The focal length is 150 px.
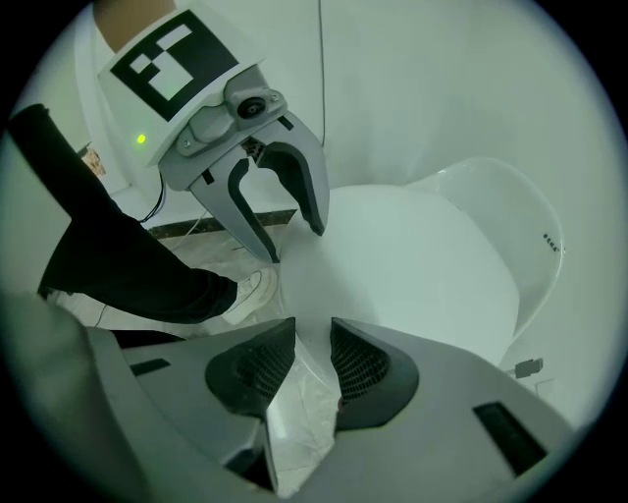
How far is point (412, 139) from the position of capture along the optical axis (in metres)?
0.530

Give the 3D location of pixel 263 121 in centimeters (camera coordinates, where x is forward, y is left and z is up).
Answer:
(8.4, 3.7, 9.2)

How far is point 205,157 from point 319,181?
0.299 feet

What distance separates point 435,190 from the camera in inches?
12.17

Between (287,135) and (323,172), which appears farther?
(323,172)

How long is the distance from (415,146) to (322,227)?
2.649 feet

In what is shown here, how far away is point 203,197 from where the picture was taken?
3.43 inches

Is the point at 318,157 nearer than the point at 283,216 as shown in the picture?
Yes

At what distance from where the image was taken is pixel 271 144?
0.319ft

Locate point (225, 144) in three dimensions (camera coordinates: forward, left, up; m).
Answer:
(0.081, 0.063, 0.072)

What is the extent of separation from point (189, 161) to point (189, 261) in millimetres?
658

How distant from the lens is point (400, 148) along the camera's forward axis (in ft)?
1.861

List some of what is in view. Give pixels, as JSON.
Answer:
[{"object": "white shoe", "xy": [250, 290]}]

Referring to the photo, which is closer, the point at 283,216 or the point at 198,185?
the point at 198,185

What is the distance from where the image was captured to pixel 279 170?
0.134m

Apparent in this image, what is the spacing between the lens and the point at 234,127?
0.246 feet

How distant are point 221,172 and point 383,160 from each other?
29.38 inches

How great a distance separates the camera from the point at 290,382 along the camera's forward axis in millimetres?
374
